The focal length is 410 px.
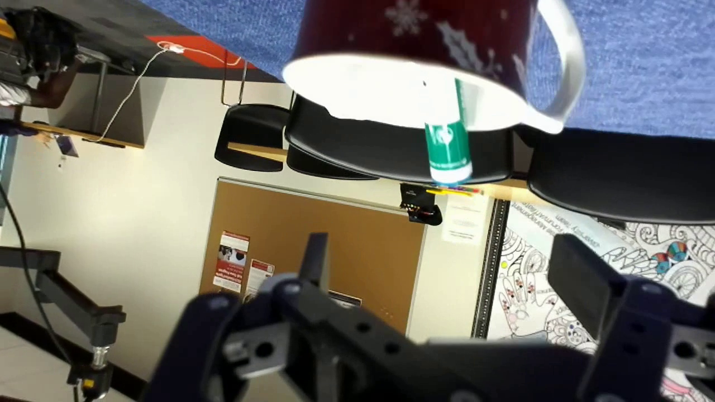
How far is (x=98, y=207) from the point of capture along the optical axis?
13.308 feet

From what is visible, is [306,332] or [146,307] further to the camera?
[146,307]

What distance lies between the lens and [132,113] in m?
3.928

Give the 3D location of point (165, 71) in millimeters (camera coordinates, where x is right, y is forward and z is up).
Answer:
(-1806, 3792, 1210)

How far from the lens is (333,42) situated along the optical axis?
12.0 centimetres

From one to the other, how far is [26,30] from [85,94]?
1.242 meters

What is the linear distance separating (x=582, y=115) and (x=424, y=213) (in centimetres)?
194.6

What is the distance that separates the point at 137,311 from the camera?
146.10 inches

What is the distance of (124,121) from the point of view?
3.959 m

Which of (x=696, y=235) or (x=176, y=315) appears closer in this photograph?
(x=696, y=235)

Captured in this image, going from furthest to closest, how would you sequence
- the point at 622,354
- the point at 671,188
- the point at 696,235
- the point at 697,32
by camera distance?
the point at 696,235
the point at 671,188
the point at 697,32
the point at 622,354

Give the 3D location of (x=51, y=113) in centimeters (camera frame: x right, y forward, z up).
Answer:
(-325.0, 430.4, 93.3)

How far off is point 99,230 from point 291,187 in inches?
88.78

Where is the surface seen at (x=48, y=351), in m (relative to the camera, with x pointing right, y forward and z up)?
(-3.122, 4.098, -1.491)

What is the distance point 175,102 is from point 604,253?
3574 millimetres

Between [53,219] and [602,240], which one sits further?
[53,219]

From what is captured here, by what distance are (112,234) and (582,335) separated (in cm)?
399.3

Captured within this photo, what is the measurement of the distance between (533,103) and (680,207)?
0.701 meters

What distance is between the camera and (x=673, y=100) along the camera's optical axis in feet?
1.191

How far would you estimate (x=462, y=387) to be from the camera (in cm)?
7.2

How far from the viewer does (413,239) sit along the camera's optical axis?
2.673 meters

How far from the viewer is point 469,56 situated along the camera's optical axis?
115 mm

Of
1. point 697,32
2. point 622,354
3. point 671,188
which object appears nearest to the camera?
point 622,354
